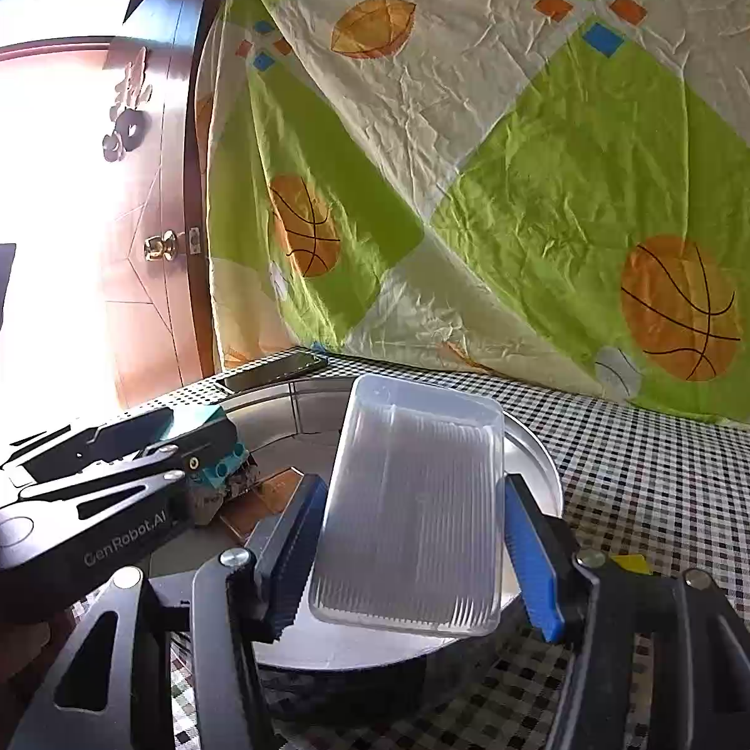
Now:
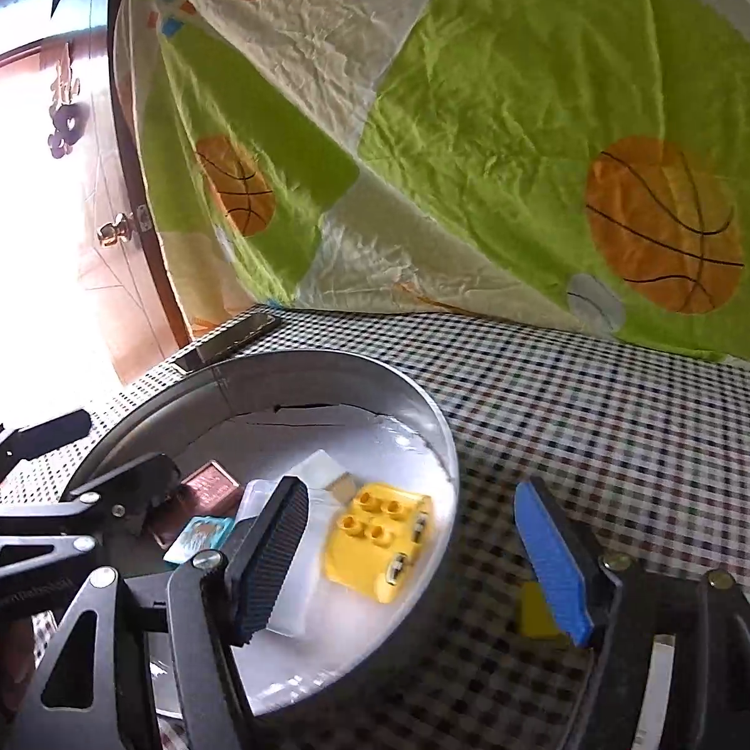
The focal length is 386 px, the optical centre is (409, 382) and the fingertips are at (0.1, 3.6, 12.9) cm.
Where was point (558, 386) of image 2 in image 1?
[590, 435]
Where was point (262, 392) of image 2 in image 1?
[331, 415]
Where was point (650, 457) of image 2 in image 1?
[669, 486]
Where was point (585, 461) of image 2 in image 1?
[620, 487]
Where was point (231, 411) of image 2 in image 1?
[299, 428]
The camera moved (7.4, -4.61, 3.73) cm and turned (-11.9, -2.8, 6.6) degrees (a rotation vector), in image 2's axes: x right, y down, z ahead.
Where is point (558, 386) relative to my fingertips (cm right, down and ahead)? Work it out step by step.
In image 1: (590, 435)
Lens distortion: too large to triangulate
Depth ≈ 31.4 cm
Right of the camera ≈ 12.8 cm
Down from the camera ≈ 0.4 cm
Offset = (right, down, depth) - fingertips = (12.8, 0.4, 31.4) - (0.1, 3.6, 12.9) = (12.7, -3.2, 18.5) cm
If I closed now, would that point be between the fingertips? no
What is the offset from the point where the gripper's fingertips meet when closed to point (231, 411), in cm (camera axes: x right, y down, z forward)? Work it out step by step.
In image 1: (299, 428)
Lens distortion: too large to triangulate
Depth ≈ 31.0 cm
Right of the camera ≈ -15.5 cm
Down from the camera ≈ 2.5 cm
Offset = (right, down, depth) - fingertips = (-15.5, 2.5, 31.0) - (0.1, 3.6, 12.9) = (-15.6, -1.1, 18.1) cm
If I closed now, would that point be between the fingertips? no
